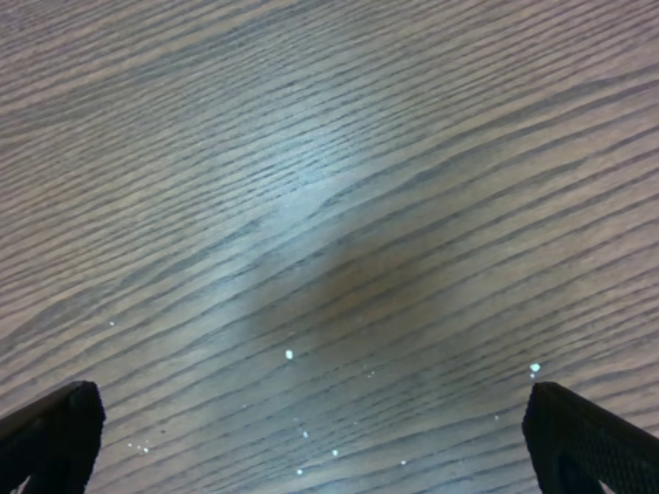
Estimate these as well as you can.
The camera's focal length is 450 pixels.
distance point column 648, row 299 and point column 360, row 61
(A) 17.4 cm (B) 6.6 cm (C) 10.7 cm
(A) 17.4 cm
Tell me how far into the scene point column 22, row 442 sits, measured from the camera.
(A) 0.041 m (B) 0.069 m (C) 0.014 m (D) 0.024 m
(B) 0.069 m
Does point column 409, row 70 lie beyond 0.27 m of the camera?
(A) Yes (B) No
(B) No
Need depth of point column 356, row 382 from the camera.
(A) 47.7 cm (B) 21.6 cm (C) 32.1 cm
(B) 21.6 cm
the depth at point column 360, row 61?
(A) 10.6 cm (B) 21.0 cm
(B) 21.0 cm
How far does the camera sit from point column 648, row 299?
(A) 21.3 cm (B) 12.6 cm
(A) 21.3 cm
